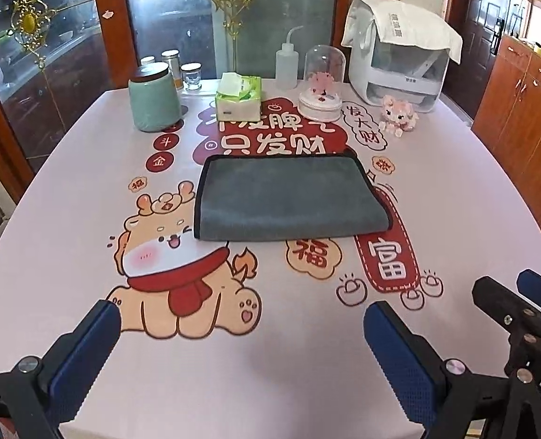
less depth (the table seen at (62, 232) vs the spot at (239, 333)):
the spot at (239, 333)
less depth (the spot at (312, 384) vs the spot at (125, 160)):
the spot at (312, 384)
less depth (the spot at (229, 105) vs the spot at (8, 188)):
the spot at (229, 105)
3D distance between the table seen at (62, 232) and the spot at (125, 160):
20 cm
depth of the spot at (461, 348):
31 cm
